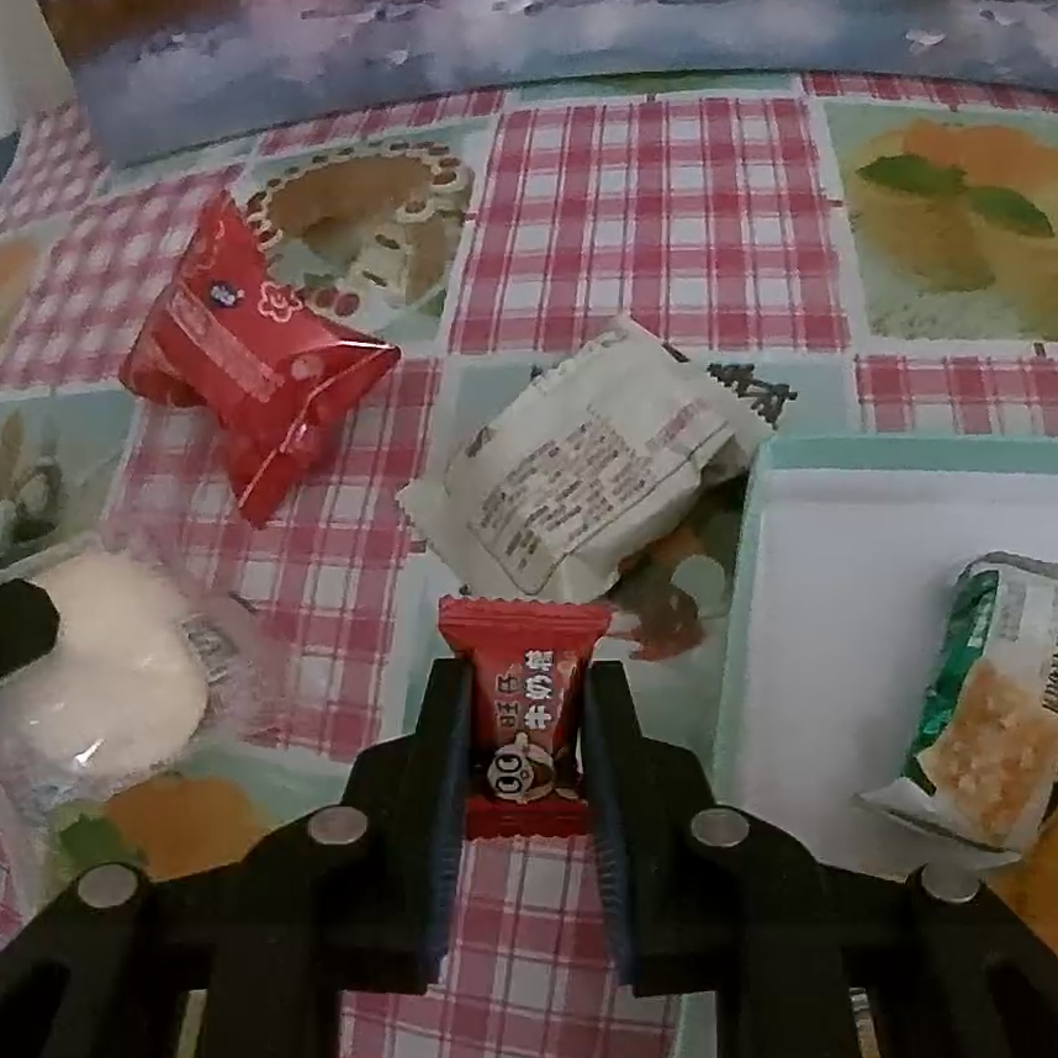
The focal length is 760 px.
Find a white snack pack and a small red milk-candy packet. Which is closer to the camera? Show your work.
White snack pack: pixel (611, 444), depth ≈ 18.7 cm
Small red milk-candy packet: pixel (528, 650), depth ≈ 11.8 cm
Depths: 11.8 < 18.7
Answer: small red milk-candy packet
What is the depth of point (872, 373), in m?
0.197
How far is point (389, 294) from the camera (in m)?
0.253
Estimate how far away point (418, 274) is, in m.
0.254
